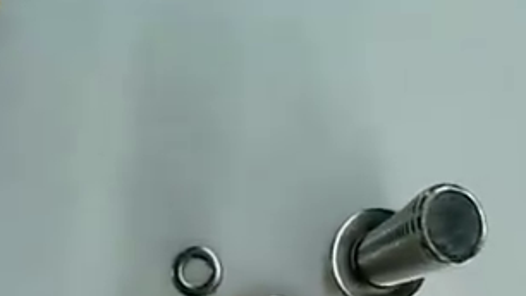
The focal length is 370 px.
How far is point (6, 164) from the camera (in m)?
0.15
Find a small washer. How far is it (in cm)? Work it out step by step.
Location: (195, 253)
Edges: (172, 271), (222, 271)
Size in pixels = 222 - 172 = 50 px
Actual size ≈ 1.9 cm
Distance = focal length · actual size / size in pixels = 370 · 1.9 / 50 = 14.1 cm
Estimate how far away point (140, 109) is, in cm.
15.3
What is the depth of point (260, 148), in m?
0.15
